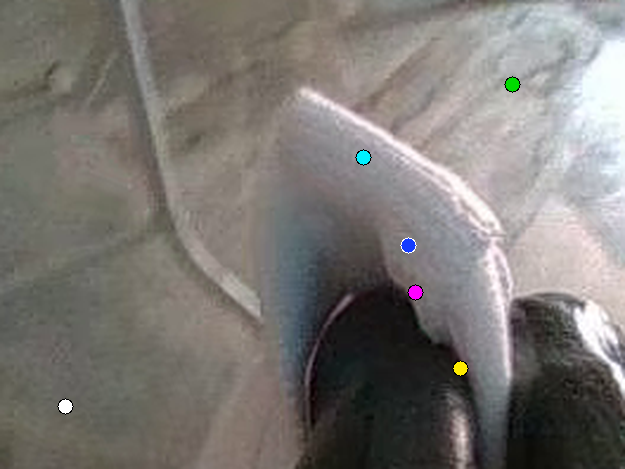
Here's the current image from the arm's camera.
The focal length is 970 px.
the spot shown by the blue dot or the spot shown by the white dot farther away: spot shown by the white dot
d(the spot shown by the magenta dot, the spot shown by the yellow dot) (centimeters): 0.8
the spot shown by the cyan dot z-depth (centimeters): 8.5
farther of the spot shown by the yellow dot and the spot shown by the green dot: spot shown by the green dot
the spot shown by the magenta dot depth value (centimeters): 7.7
